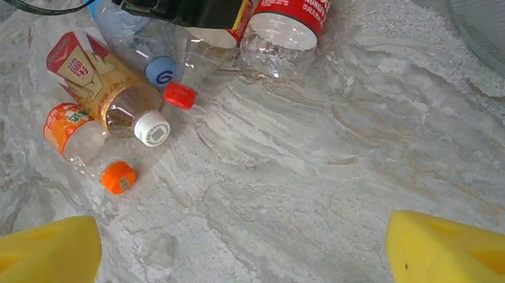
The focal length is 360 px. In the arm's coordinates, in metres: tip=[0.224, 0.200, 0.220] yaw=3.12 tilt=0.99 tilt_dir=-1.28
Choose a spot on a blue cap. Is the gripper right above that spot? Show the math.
Blue cap: pixel (161, 68)
Spot straight below the gripper: (365, 259)
Gap right in the picture ≈ -0.163 m
Gap up in the picture ≈ 0.183 m
Picture right, in the arm's axes = (cos(yaw), sin(yaw)) = (cos(3.12), sin(3.12)) = (-1.000, 0.022)
Picture up, in the arm's axes = (-sin(yaw), cos(yaw)) = (-0.022, -1.000)
Move = gap right × picture right + gap up × picture up = -0.163 × (-1.000, 0.022) + 0.183 × (-0.022, -1.000) = (0.159, -0.187) m
Target = tip + move = (0.224, 0.200) + (0.159, -0.187) = (0.383, 0.013) m
Length of the move = √(0.159² + (-0.187)²) = 0.245 m
Lined up (within 0.02 m)? 0.245 ≥ 0.02, so no
